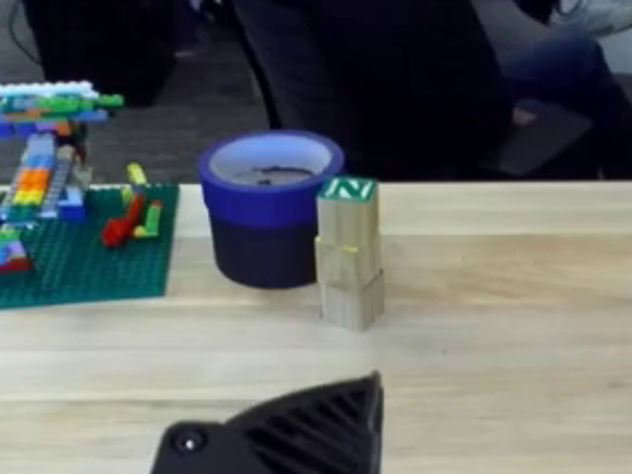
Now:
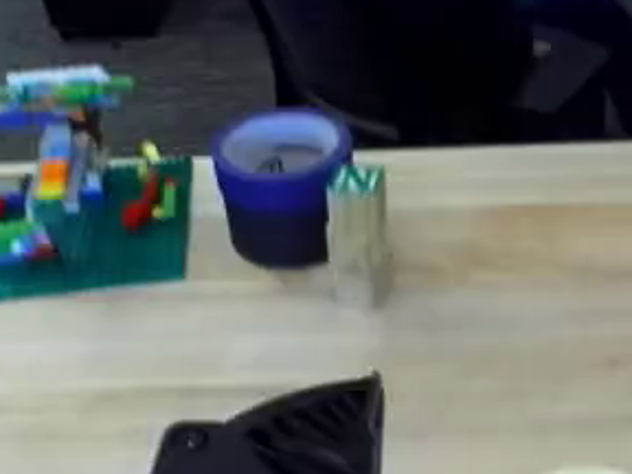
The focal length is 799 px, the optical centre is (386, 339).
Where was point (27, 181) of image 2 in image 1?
[4, 195]
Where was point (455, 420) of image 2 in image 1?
[447, 438]
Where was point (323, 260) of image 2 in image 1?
[311, 280]
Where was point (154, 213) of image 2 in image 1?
[136, 232]
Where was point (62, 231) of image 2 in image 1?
[39, 245]
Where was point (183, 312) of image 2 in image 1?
[161, 326]
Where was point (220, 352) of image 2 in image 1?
[197, 365]
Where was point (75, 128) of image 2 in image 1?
[59, 141]
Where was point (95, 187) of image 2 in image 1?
[76, 202]
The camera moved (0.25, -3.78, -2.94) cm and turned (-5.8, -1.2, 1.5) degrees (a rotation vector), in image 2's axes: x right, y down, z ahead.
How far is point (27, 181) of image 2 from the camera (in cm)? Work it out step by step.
Same point in image 1: (4, 195)
Lens distortion: small
With the camera's turn undone = (4, 195) rotated by (5.8, 1.2, -1.5) degrees = (11, 122)
Parallax in y = 122 - 181 = -59 px
Pixels from centre = 122 - 339 = -217 px
Depth = (focal length * move down - pixels from centre * move ahead) / parallax = (799 * (-3.78) - (-217) * (-2.94)) / (-59) = (-3020.22 - 637.98) / (-59) = -3658.2 / (-59) = 62.0 cm
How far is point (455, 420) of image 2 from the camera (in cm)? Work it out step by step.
Same point in image 1: (447, 438)
Lens distortion: small
With the camera's turn undone = (447, 438) rotated by (5.8, 1.2, -1.5) degrees = (465, 355)
Parallax in y = 355 - 420 = -65 px
Pixels from centre = 355 - 339 = 16 px
Depth = (focal length * move down - pixels from centre * move ahead) / parallax = (799 * (-3.78) - 16 * (-2.94)) / (-65) = (-3020.22 - (-47.04)) / (-65) = -2973.18 / (-65) = 45.7 cm
